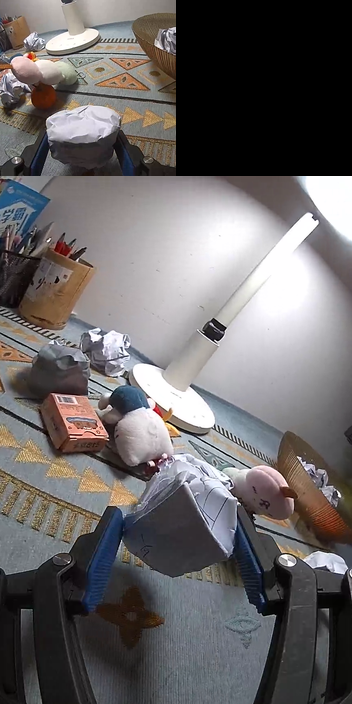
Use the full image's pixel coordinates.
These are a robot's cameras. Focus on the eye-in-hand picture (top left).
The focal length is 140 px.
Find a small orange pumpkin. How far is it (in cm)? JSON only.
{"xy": [43, 96], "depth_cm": 19.3}
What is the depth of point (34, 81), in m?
0.170
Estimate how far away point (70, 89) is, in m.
0.231
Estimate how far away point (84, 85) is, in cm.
23.0
